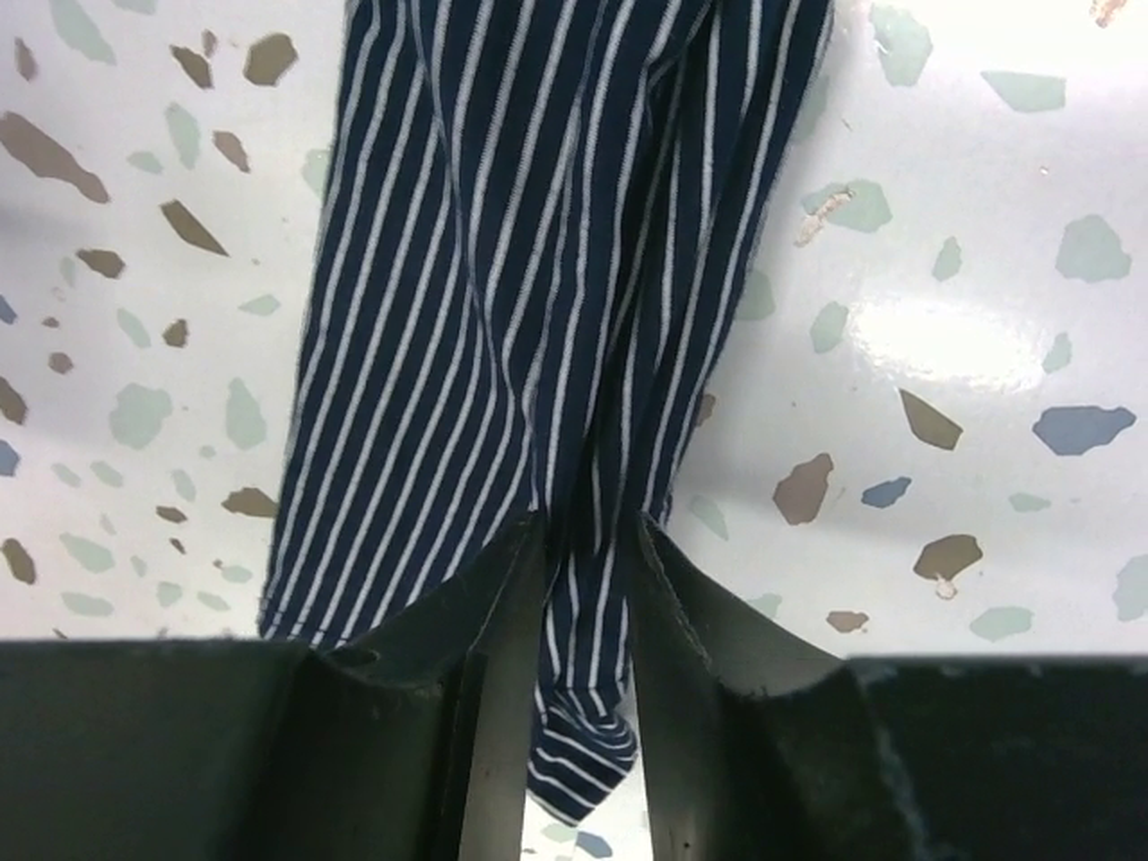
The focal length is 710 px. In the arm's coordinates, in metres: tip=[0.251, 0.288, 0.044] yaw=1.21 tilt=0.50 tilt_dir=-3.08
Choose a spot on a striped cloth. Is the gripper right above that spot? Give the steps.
Striped cloth: at (551, 178)
Where the gripper would land: (590, 507)
Gap right in the picture ≈ -0.010 m
Gap up in the picture ≈ 0.069 m
Picture right, in the arm's axes = (cos(yaw), sin(yaw)) = (cos(1.21), sin(1.21)) = (0.353, 0.936)
Picture up, in the arm's axes = (-sin(yaw), cos(yaw)) = (-0.936, 0.353)
Move = gap right × picture right + gap up × picture up = -0.010 × (0.353, 0.936) + 0.069 × (-0.936, 0.353) = (-0.068, 0.015) m
New position = tip + move = (0.251, 0.288) + (-0.068, 0.015) = (0.183, 0.303) m
Length of the move = √((-0.068)² + 0.015²) = 0.070 m
Lined up (within 0.02 m)? 0.070 ≥ 0.02, so no
